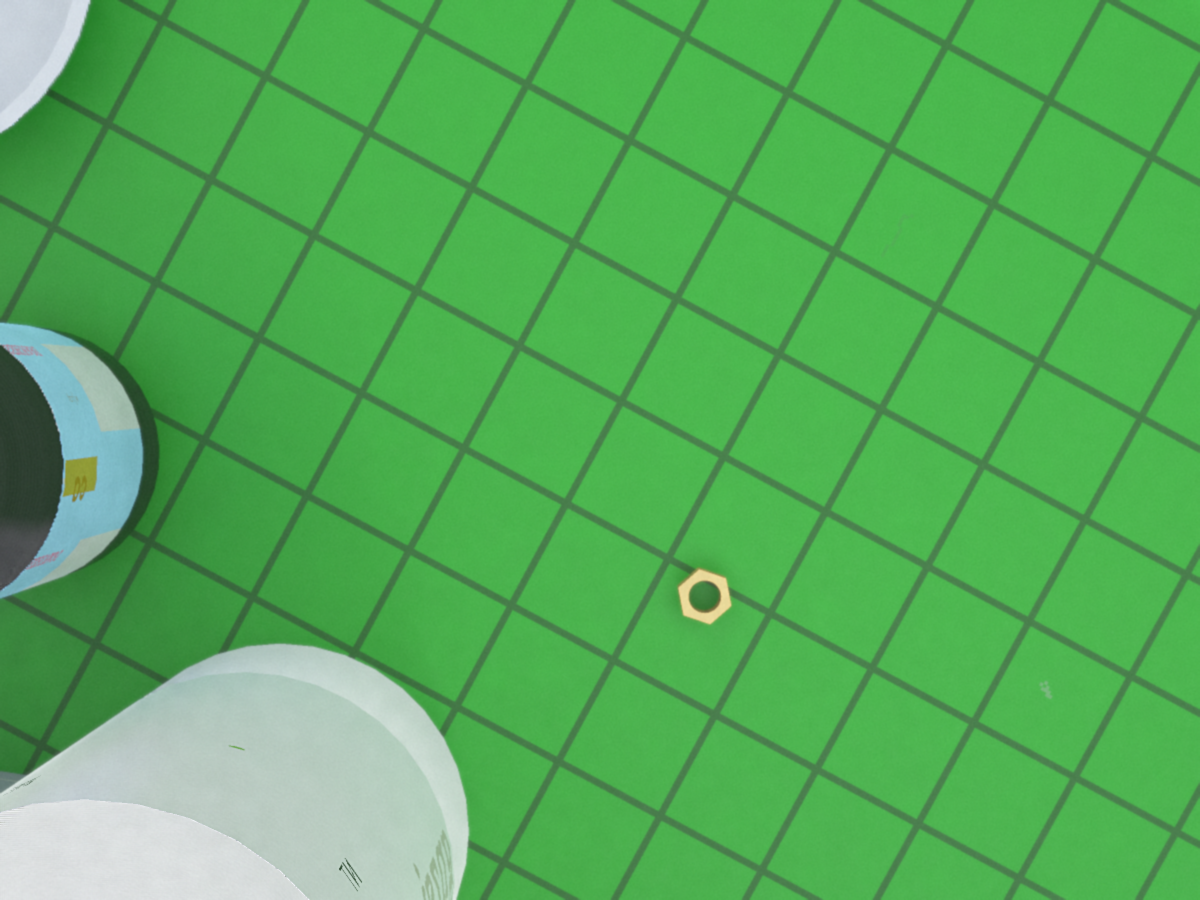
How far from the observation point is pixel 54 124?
0.392 meters

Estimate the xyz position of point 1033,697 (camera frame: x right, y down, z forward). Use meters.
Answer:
(0.087, 0.050, 0.395)

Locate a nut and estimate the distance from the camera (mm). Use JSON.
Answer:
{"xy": [711, 612], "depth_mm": 390}

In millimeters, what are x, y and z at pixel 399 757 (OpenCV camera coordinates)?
(-35, 54, 345)

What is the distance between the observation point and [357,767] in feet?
1.038

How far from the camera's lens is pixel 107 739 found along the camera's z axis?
0.965ft

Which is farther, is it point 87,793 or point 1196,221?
point 1196,221

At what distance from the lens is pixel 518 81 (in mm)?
392

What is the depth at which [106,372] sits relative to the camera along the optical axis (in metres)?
0.374

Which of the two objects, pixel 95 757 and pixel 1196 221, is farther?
pixel 1196 221

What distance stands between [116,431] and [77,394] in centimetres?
1.9

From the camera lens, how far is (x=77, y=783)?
0.257 m

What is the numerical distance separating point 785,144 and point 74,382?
146mm

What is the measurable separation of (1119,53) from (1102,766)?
0.470 ft

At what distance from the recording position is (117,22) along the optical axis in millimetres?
391

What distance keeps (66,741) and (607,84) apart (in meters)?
0.171

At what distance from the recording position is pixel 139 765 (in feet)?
0.879
